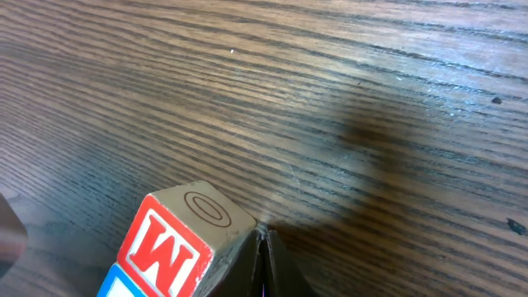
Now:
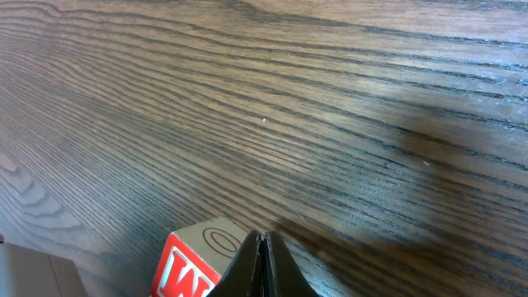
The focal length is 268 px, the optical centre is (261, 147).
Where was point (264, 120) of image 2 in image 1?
[232, 51]
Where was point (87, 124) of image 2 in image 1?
[21, 78]
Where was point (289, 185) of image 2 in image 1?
[260, 117]
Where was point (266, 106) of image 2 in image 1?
[233, 36]
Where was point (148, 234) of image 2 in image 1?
[103, 193]
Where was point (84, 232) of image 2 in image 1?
[22, 203]
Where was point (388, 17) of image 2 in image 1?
out of view
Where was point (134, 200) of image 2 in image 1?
[84, 157]
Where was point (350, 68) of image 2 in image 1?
out of view
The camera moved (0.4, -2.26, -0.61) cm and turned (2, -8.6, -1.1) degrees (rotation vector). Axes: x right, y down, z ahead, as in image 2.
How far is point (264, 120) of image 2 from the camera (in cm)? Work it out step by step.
Match in image 1: (232, 51)
Lens distortion: small
With the camera's turn undone = (232, 51) rotated by (-2, 8.6, 1.1) degrees = (274, 62)
Parallax in y = 62 - 120 = -58 px
Pixels from centre = 62 - 147 = -85 px
Depth = (focal length * move down - pixels from centre * move ahead) / parallax = (268 * (-2.26) - (-85) * (-0.61)) / (-58) = (-605.68 - 51.85) / (-58) = -657.53 / (-58) = 11.3 cm
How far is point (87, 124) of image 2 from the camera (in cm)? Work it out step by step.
Match in image 1: (21, 78)
Lens distortion: small
With the camera's turn undone = (21, 78) rotated by (-2, 8.6, 1.1) degrees = (88, 91)
Parallax in y = 91 - 124 = -33 px
Pixels from centre = 91 - 147 = -56 px
Depth = (focal length * move down - pixels from centre * move ahead) / parallax = (268 * (-2.26) - (-56) * (-0.61)) / (-33) = (-605.68 - 34.16) / (-33) = -639.84 / (-33) = 19.4 cm
